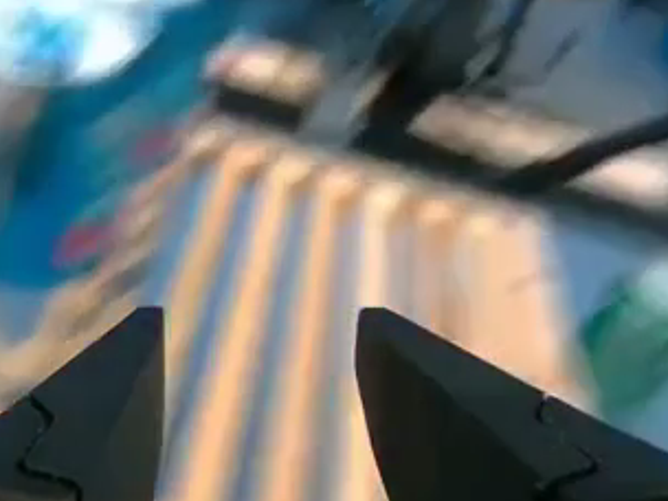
What depth does the camera see the spot at pixel (29, 168) at? [metres]
0.164
How far from the spot at pixel (29, 168) is the spot at pixel (181, 253)? [metres]
0.155
Estimate depth: the spot at pixel (130, 82). [metres]
0.167
